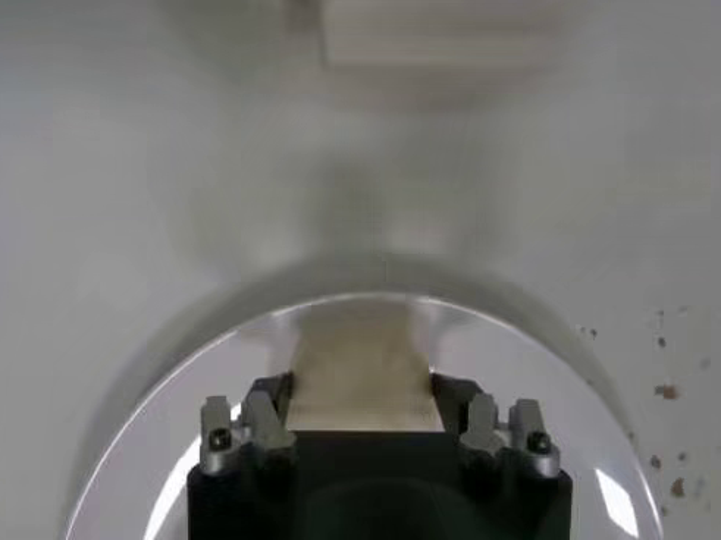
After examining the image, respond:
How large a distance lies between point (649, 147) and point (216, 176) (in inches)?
10.47

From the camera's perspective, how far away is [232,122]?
0.898 feet

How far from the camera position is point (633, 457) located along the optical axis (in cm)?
27.1

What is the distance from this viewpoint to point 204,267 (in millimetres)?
266

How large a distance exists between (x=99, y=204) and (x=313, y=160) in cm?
12.2

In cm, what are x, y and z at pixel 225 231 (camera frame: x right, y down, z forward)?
(-7.7, -2.2, 26.9)

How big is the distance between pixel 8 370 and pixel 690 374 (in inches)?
15.52

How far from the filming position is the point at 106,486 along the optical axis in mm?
231

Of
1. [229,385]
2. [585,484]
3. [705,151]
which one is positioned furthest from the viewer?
[705,151]

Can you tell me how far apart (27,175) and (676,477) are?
0.41 m

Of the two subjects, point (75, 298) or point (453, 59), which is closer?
point (75, 298)

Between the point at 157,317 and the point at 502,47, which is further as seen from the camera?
the point at 502,47

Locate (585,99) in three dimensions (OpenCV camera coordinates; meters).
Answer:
(0.139, -0.106, 0.303)

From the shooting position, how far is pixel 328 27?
0.28 meters

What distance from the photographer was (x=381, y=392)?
26.3 cm

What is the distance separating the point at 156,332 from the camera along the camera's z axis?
26.0 cm

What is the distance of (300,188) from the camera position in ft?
0.91

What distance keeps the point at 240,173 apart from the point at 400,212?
0.10 meters

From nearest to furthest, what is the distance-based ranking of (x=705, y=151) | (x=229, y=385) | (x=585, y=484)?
(x=229, y=385), (x=585, y=484), (x=705, y=151)

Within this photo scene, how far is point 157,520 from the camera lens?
0.24 m

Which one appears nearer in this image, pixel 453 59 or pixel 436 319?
pixel 436 319

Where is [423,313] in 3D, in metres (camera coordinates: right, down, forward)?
(0.033, 0.023, 0.255)

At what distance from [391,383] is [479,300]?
0.237ft
